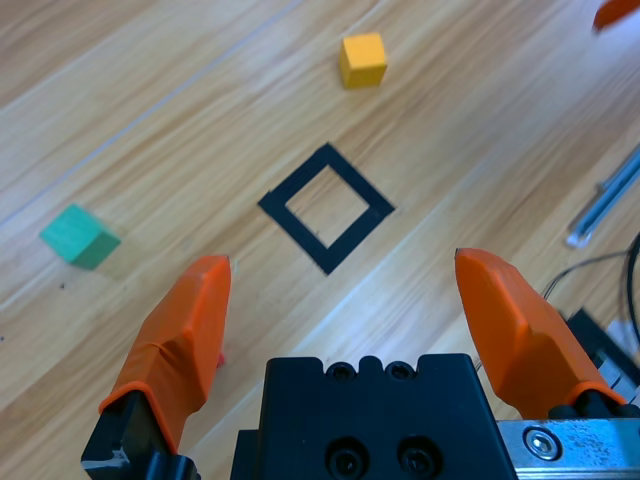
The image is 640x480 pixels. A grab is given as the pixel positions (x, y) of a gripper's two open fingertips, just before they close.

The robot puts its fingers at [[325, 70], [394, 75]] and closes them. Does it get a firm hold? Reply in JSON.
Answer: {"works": true}

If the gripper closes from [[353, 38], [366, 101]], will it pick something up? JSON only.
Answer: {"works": true}

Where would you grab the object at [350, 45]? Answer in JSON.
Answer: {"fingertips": [[330, 60], [391, 74]]}

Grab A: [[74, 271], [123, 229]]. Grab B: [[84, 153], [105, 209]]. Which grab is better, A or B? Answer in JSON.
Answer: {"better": "A", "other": "finger_hits_object"}

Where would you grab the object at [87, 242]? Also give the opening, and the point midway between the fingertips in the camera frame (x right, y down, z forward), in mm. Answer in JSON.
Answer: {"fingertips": [[56, 270], [119, 211]], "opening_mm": 78, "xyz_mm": [-218, -2, 370]}

